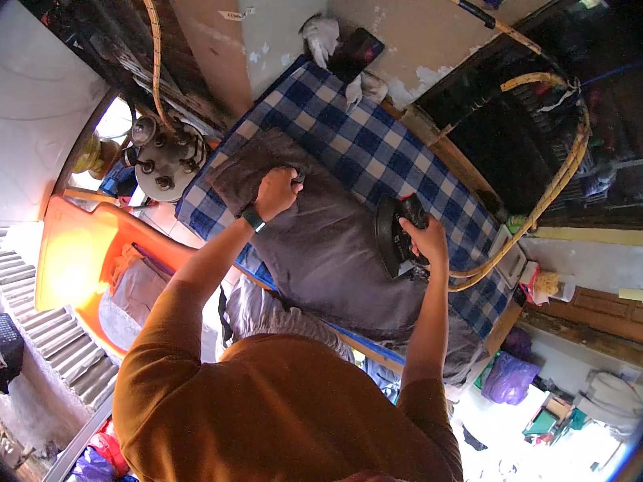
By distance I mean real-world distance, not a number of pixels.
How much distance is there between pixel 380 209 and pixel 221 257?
1.223ft

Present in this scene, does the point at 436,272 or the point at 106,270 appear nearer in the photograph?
the point at 436,272

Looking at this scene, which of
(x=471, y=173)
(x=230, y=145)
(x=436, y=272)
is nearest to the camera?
(x=436, y=272)

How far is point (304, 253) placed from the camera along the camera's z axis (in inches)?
20.86

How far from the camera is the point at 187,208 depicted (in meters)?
0.50

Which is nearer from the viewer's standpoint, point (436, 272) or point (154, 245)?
point (436, 272)

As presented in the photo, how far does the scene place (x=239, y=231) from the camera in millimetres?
381

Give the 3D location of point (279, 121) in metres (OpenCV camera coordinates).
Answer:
(-0.090, -0.266, 0.502)

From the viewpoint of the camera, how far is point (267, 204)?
412mm

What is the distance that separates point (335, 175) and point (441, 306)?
353 mm

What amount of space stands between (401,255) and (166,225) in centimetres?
115.7

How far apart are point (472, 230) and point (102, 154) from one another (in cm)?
163.1

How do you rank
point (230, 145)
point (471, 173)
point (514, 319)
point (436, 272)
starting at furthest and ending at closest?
point (514, 319) > point (471, 173) > point (230, 145) > point (436, 272)

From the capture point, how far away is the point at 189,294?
0.33 metres

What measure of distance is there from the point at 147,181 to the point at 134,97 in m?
0.34

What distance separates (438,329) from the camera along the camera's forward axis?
389 millimetres

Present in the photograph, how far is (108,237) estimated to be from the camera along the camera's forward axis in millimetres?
654

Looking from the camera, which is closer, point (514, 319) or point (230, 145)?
point (230, 145)

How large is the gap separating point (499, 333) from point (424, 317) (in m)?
0.59

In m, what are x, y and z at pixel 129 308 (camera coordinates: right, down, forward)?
(-0.706, 0.261, 0.691)

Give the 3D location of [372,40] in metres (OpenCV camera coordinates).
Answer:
(0.121, -0.438, 0.404)

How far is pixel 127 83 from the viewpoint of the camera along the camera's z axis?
547 millimetres

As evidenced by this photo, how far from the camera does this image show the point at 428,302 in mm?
414
